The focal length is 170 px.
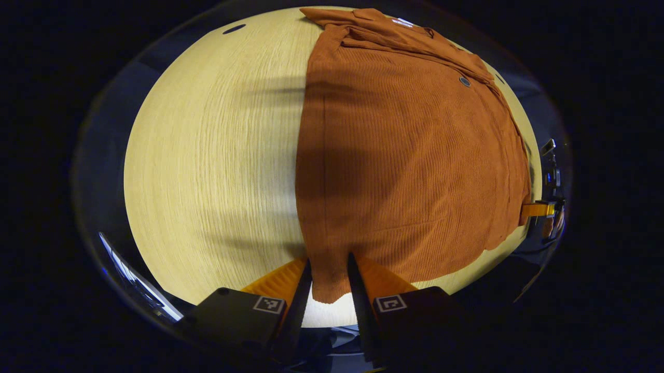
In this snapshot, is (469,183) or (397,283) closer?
(397,283)

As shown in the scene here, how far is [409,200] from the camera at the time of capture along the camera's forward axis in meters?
0.13

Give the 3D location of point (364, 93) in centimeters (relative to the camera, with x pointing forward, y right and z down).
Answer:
(12.6, 3.2, -10.1)

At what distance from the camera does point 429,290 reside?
0.06 m

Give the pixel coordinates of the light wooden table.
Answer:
[207,155]

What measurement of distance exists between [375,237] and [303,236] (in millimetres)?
61

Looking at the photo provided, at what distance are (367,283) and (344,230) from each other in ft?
0.19

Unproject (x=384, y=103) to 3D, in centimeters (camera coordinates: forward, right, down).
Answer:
(12.7, 5.0, -9.0)

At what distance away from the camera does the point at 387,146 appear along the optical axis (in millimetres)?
128

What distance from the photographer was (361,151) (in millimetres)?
127

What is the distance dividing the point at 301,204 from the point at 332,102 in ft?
0.34

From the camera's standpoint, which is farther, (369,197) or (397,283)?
(369,197)

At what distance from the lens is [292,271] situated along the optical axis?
0.10 meters

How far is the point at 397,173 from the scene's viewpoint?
0.425 ft

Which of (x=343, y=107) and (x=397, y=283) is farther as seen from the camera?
(x=343, y=107)

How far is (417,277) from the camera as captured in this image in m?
0.14

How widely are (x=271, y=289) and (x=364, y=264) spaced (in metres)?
0.07

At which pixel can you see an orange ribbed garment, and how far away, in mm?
[410,155], 129 mm

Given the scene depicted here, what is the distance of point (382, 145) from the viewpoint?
0.418 feet
